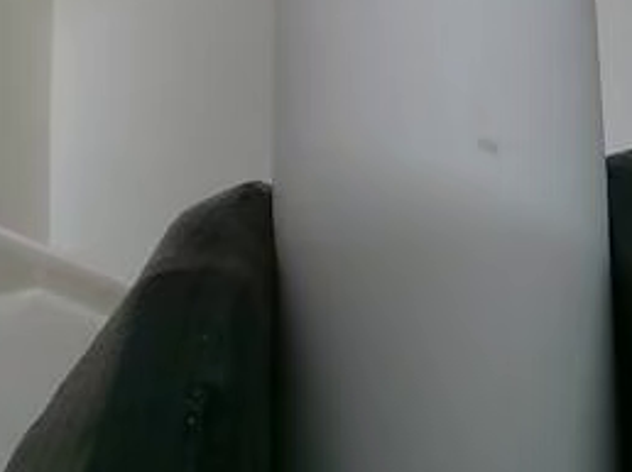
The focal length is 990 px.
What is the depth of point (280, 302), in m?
0.08
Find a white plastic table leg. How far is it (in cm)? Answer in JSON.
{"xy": [442, 206], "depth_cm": 7.5}
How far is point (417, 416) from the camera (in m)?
0.07
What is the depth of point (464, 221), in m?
0.07
